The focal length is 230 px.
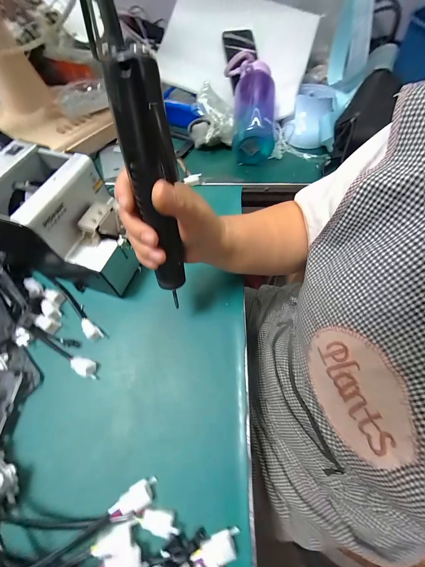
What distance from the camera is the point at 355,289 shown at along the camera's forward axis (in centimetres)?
23.2

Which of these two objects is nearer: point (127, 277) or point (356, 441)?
point (356, 441)

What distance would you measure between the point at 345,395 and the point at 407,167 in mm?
218

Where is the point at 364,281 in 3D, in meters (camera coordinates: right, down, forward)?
(0.149, -0.002, 0.226)

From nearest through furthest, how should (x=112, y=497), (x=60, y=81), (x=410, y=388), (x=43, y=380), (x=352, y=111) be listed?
(x=410, y=388), (x=112, y=497), (x=43, y=380), (x=352, y=111), (x=60, y=81)

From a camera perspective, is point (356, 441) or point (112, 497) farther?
point (112, 497)

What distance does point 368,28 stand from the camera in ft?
1.799

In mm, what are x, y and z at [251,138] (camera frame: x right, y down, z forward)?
(78, -287, 456)

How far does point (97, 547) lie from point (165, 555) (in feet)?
0.212

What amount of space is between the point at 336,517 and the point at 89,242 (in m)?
0.511

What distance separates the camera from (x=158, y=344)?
0.327 metres

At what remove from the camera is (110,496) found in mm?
241

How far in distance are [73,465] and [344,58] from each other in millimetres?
991

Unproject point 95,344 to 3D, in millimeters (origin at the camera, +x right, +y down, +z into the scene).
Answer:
(-166, 86, 324)

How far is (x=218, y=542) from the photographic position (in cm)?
22.4

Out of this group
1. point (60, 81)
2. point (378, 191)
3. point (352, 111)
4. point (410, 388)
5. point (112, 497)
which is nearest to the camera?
point (410, 388)

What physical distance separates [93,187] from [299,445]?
464mm

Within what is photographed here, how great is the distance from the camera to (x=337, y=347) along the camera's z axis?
24.2cm

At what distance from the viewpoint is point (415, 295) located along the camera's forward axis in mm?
192

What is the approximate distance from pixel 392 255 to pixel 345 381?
0.129m

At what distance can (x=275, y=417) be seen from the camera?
0.359 metres

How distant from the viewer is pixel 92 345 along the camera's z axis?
32.4cm

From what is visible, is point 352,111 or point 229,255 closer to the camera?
point 229,255
